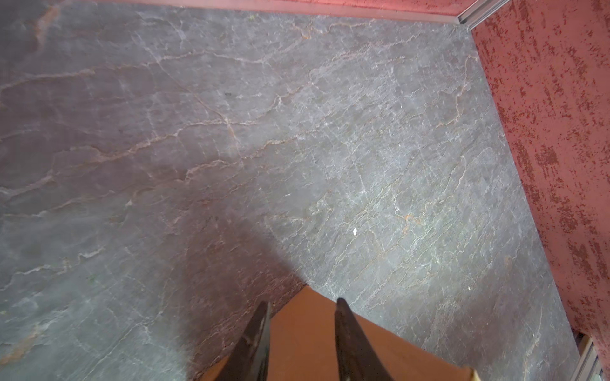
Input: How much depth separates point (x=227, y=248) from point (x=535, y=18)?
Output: 21.8 centimetres
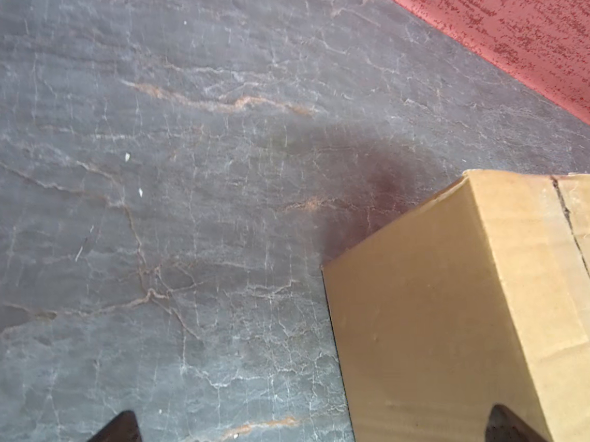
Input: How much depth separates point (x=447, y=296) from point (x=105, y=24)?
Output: 13.5 centimetres
